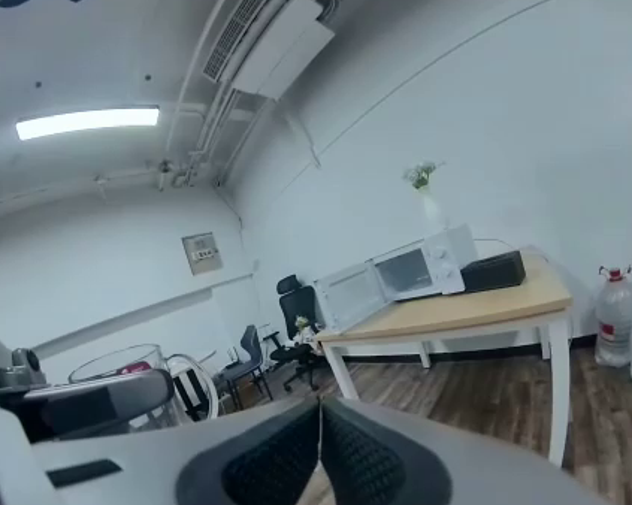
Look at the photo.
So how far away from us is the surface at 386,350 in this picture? Roughly 202.0 cm.
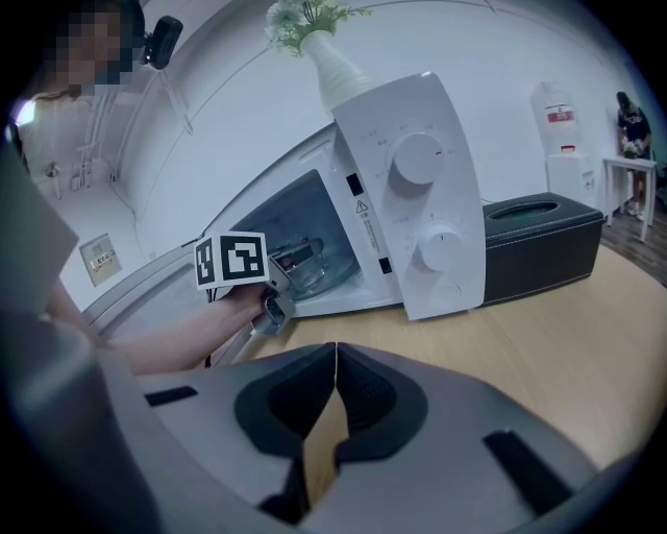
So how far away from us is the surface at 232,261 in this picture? Roughly 16.0 cm.
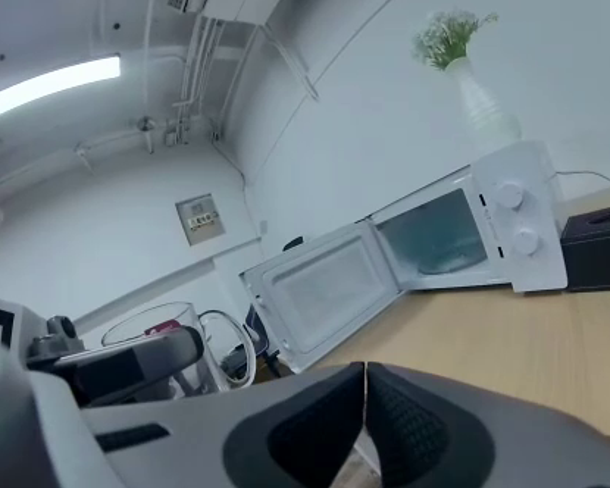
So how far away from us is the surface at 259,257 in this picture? Roughly 307.0 cm.
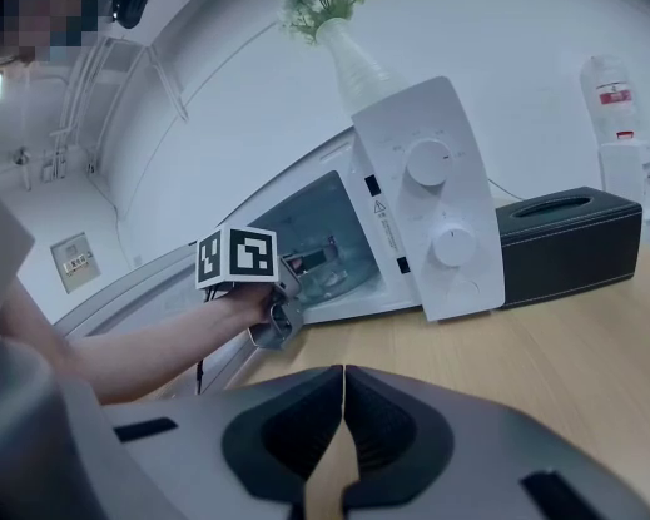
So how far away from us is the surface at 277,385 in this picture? Roughly 7.7 cm.
